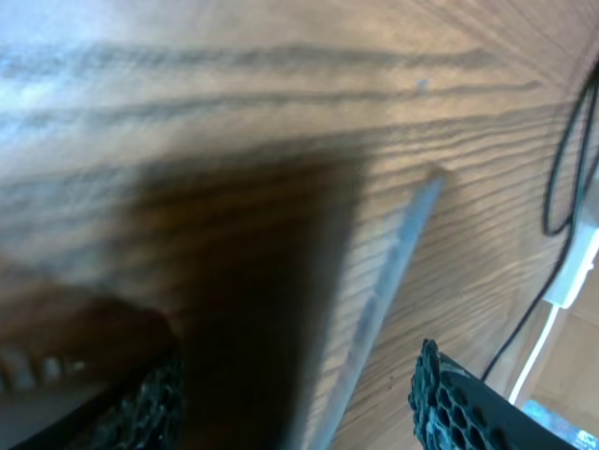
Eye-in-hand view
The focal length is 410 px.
The point at 63,271 sits 72 mm from the camera.
From the viewpoint of this photo, the point at 466,144 is 171 mm away.
Straight-line distance, the point at 63,271 to the point at 36,304: 7 mm.
In camera coordinates, the point at 594,414 has a depth of 799 mm.
The point at 472,149 lies at roughly 178 mm from the camera.
Of the point at 312,414 and the point at 36,304, the one nearer the lens is the point at 36,304.
